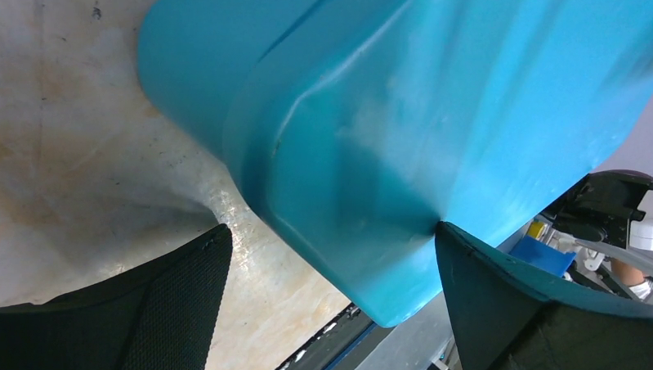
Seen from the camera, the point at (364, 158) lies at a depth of 9 cm.
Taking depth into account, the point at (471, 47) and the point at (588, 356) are 7 cm apart.
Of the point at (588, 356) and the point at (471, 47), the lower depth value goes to the point at (588, 356).
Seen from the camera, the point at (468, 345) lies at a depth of 11 cm.
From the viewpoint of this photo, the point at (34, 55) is 9 cm away.
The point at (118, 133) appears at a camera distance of 11 cm.
